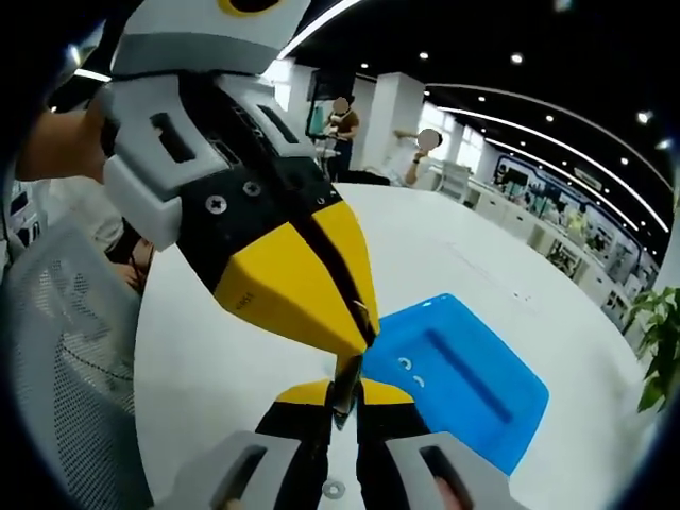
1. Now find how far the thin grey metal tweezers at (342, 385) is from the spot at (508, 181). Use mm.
Approximately 5469 mm.
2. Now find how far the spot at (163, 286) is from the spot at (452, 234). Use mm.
Approximately 639 mm.
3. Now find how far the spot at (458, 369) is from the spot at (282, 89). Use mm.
Approximately 4329 mm.
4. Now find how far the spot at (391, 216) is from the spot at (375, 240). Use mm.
Approximately 175 mm.
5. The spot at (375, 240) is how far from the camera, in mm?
Approximately 429 mm.
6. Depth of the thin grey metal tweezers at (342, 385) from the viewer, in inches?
Approximately 3.2 in.
